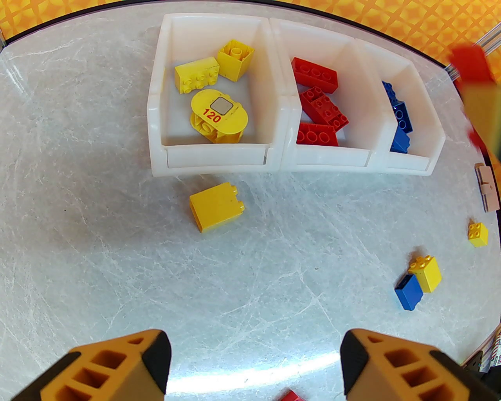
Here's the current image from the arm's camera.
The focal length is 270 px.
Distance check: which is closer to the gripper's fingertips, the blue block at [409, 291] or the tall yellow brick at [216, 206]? The tall yellow brick
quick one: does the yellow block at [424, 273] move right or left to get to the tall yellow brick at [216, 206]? Left
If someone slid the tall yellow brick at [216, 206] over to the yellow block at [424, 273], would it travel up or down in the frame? Down
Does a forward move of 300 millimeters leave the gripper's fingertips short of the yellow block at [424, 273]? No
